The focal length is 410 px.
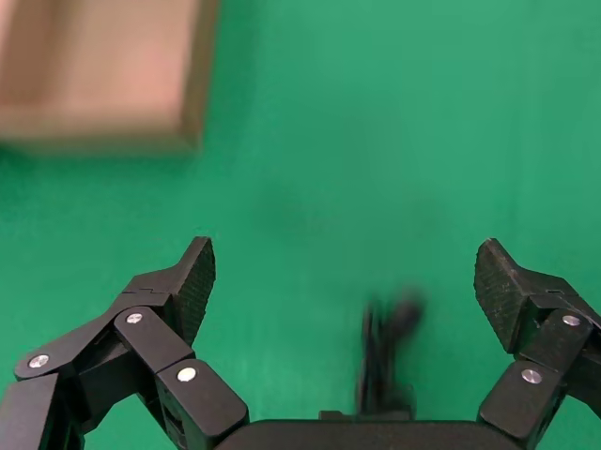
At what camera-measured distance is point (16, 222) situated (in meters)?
0.376

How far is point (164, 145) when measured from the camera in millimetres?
359

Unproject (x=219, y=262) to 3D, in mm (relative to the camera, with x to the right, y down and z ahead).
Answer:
(-65, 31, 335)

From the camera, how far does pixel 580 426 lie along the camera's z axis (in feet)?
0.889

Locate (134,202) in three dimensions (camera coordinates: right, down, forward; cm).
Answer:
(-14.2, -1.9, 35.7)

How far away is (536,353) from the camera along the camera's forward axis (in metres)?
0.089

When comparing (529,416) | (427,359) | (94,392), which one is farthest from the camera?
(427,359)

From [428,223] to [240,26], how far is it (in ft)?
0.786

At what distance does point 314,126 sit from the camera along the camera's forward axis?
0.340 m

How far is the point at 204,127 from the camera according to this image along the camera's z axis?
14.07 inches

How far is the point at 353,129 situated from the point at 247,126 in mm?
90

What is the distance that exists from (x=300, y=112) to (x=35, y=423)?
0.993 ft

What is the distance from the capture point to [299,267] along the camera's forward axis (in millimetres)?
322

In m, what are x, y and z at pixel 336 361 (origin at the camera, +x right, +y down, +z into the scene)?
(0.028, 0.103, 0.306)

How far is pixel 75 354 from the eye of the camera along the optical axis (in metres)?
0.096

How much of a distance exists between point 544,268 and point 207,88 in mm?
307

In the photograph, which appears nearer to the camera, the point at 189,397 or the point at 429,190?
the point at 189,397

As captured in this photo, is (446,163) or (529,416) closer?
(529,416)

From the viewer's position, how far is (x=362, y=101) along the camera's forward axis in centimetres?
33.7

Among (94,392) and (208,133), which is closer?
(94,392)

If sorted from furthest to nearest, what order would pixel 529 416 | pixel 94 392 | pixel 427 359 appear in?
1. pixel 427 359
2. pixel 94 392
3. pixel 529 416

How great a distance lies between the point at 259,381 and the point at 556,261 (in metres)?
0.240

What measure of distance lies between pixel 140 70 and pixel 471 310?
1.147 ft
